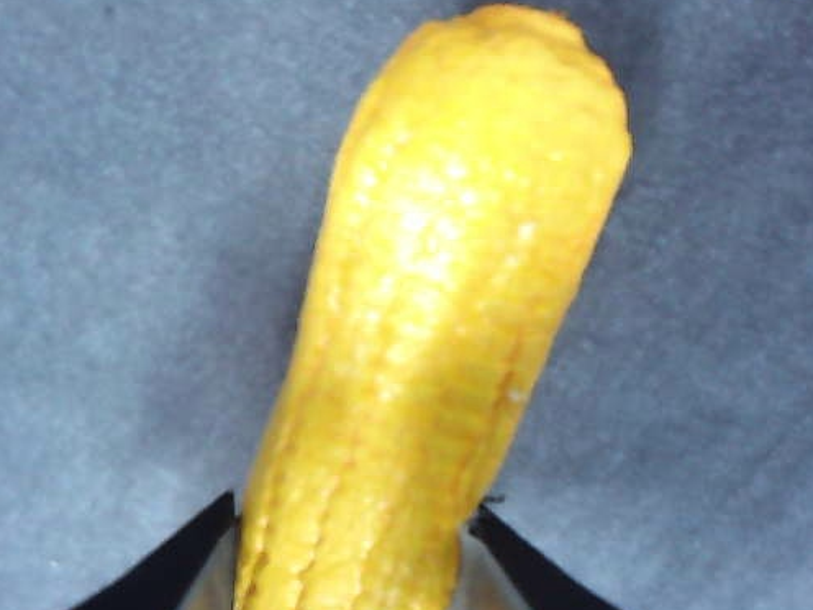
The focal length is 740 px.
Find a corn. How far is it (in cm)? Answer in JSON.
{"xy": [443, 355], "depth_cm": 10.7}
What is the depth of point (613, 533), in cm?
14.8
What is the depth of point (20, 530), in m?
0.152
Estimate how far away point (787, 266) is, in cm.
13.8
